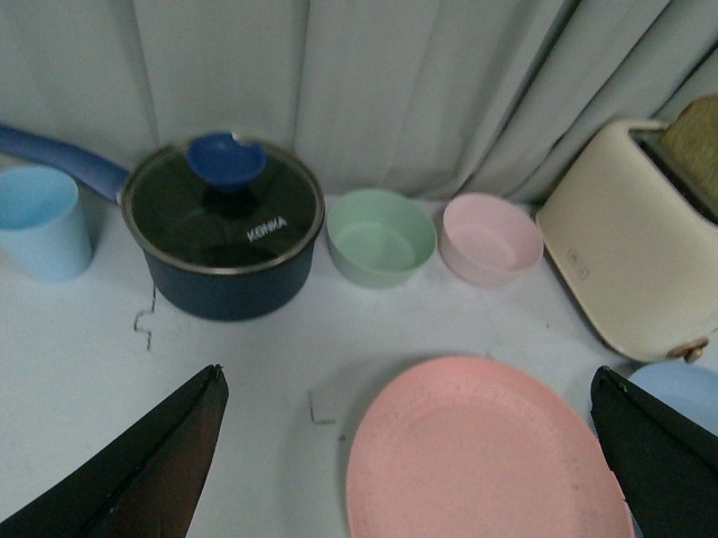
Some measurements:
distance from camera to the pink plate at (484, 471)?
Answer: 36.9 cm from the camera.
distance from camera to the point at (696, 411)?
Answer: 44.9 cm from the camera.
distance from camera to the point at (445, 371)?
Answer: 39.8 cm from the camera.
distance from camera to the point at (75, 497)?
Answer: 6.3 cm from the camera.
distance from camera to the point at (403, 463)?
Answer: 36.0 cm from the camera.
